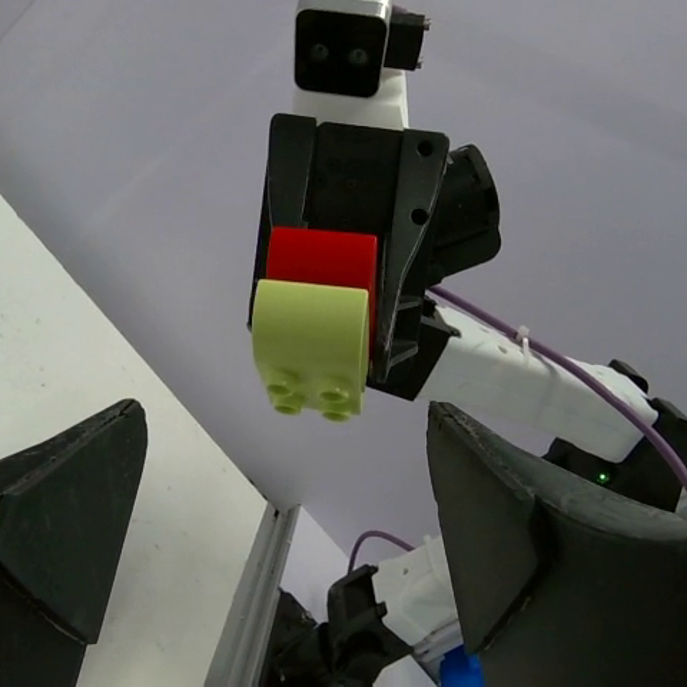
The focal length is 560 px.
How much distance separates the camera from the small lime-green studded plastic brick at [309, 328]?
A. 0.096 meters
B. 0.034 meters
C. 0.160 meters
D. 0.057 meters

C

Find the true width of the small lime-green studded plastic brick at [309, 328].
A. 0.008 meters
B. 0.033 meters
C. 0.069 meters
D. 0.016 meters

B

